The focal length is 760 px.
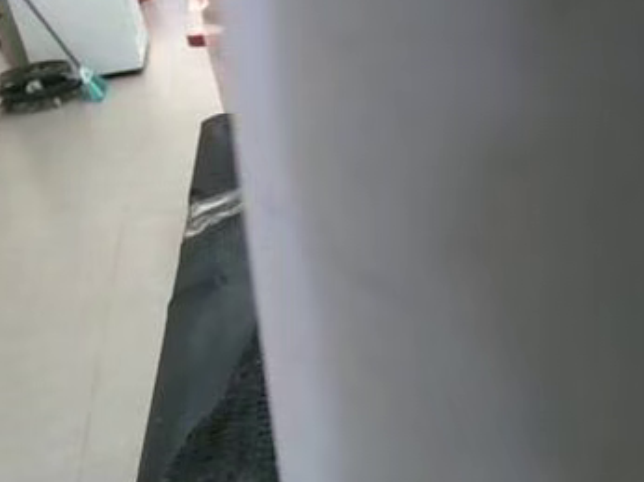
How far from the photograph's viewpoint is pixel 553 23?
39 mm

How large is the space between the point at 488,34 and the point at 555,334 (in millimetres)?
19

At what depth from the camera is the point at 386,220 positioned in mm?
48

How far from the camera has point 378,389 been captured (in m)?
0.053

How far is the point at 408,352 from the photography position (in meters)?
0.051

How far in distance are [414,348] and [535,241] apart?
1.2 cm

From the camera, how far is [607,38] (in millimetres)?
39

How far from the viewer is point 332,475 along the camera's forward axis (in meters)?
0.059

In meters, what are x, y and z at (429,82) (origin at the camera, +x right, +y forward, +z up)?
(0.006, 0.043, 0.009)

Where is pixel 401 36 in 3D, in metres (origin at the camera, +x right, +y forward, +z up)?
(0.005, 0.043, 0.012)

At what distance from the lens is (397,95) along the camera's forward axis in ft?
0.146

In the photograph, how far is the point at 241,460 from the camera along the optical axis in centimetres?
7.5

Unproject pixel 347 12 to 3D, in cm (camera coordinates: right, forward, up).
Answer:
(0.2, 4.4, 1.3)

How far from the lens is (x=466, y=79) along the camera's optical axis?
4.2 cm

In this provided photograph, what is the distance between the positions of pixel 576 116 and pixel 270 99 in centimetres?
2.0
